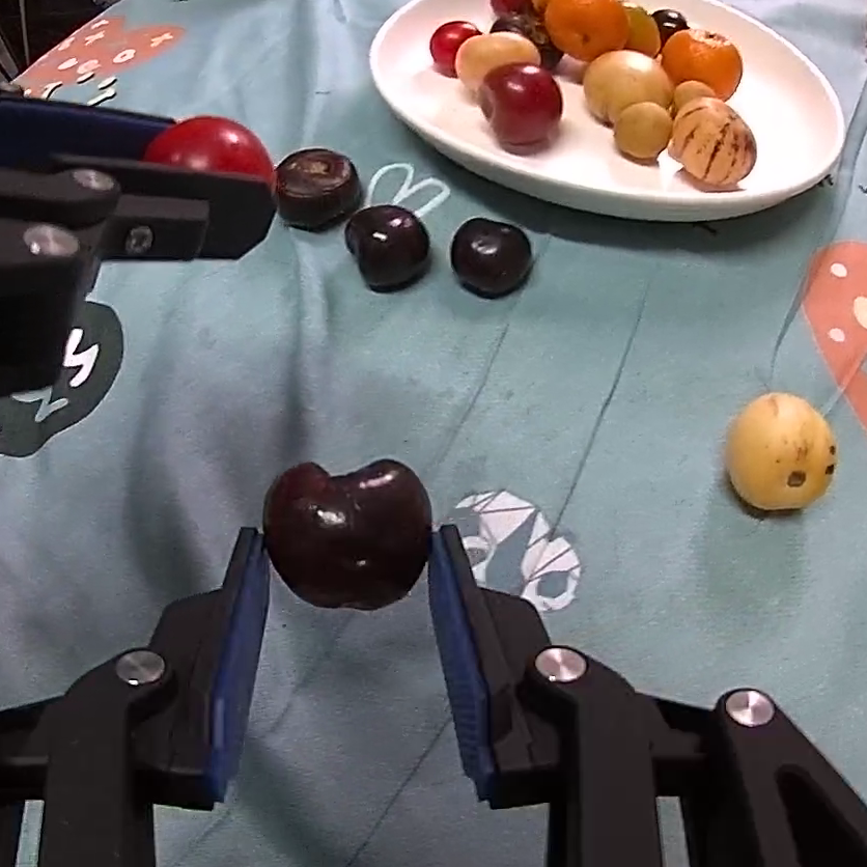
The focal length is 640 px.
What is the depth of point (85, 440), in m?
0.233
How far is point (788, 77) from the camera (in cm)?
27.0
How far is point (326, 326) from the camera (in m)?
0.246
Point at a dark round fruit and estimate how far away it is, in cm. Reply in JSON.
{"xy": [387, 239], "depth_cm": 24.2}
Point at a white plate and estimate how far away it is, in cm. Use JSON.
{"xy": [795, 116], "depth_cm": 25.8}
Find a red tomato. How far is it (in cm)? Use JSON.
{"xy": [214, 145], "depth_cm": 12.8}
